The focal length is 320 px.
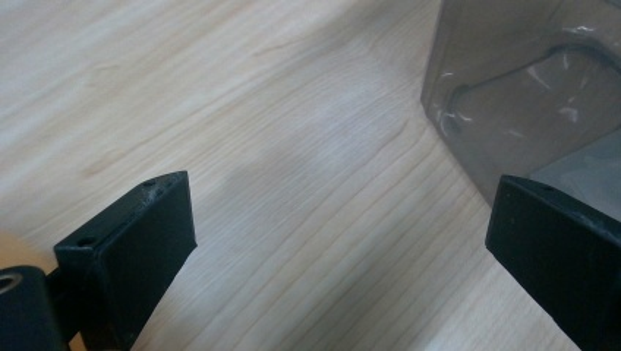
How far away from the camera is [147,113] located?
18.4cm

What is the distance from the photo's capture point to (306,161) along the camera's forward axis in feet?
0.54

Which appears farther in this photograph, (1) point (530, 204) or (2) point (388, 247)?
(2) point (388, 247)

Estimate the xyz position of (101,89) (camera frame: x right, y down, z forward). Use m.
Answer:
(-0.127, -0.053, 0.192)

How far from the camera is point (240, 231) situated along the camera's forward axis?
15.2 cm

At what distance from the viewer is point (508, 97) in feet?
0.58

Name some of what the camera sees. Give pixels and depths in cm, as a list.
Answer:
- container (527, 88): 17.8 cm

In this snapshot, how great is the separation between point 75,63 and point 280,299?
19.7 centimetres

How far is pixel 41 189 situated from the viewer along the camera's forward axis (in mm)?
167

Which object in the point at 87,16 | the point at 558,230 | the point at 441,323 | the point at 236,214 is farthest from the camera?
the point at 87,16

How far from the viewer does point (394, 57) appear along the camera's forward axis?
7.54 inches

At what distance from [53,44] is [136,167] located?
0.12 m

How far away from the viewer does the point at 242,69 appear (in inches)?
7.61

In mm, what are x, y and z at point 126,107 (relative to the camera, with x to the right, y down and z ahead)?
(-108, -40, 186)

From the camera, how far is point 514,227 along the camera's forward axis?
0.258 ft

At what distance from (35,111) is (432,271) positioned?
238 mm

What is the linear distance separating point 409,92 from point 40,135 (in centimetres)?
21.3

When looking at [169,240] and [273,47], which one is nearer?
[169,240]
